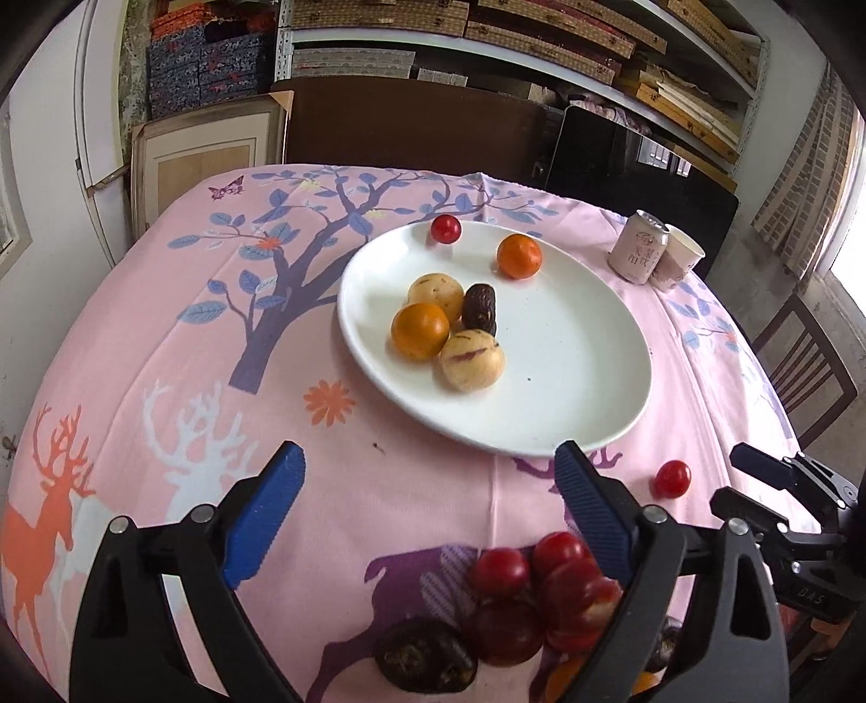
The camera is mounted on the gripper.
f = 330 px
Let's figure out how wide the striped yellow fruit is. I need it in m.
0.041 m
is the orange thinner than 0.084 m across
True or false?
True
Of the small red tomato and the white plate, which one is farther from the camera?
The small red tomato
